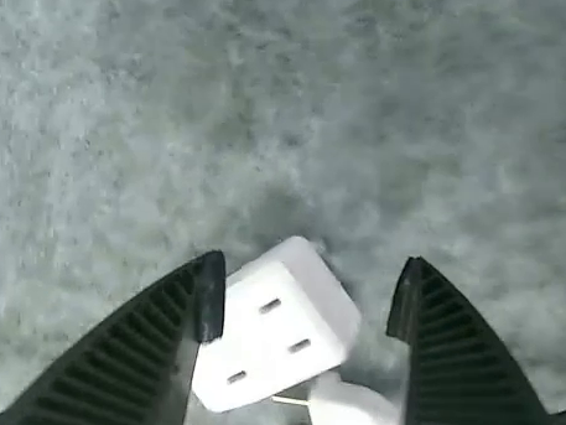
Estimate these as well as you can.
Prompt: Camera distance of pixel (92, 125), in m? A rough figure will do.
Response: 0.16 m

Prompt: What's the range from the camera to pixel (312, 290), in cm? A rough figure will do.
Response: 14 cm

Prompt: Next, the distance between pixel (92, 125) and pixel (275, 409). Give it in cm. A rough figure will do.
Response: 10 cm

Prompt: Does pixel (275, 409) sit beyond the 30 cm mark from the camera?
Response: Nope

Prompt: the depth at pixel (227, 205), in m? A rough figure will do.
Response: 0.16 m

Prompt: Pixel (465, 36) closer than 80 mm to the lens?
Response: Nope

